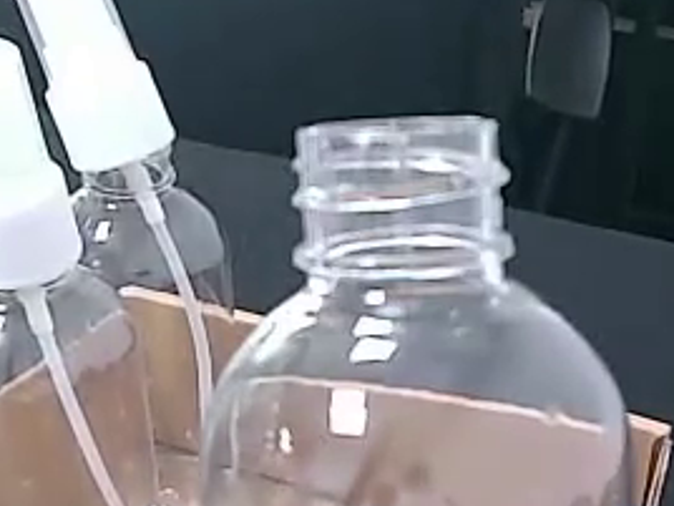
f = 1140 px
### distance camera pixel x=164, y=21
0.849 metres

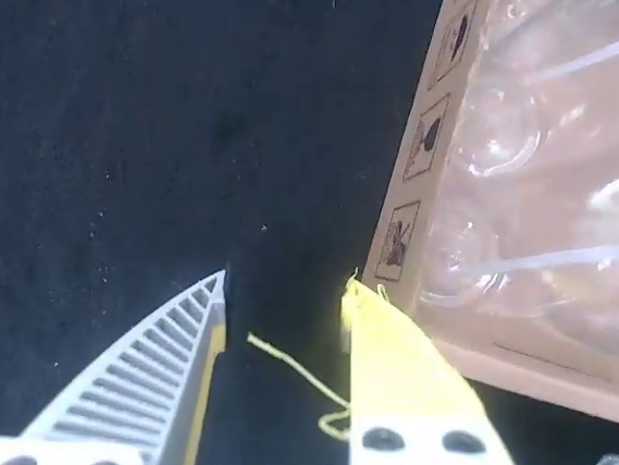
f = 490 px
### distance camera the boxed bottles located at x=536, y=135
0.181 metres

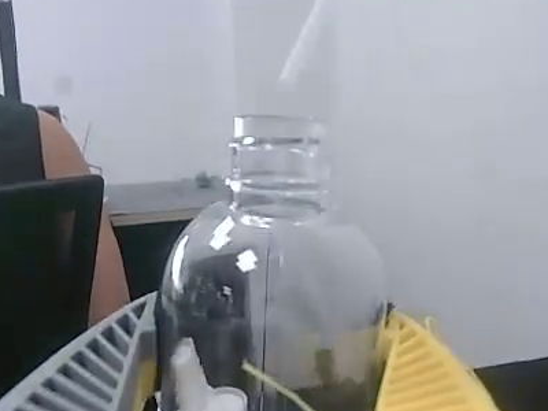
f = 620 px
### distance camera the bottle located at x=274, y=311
0.111 metres

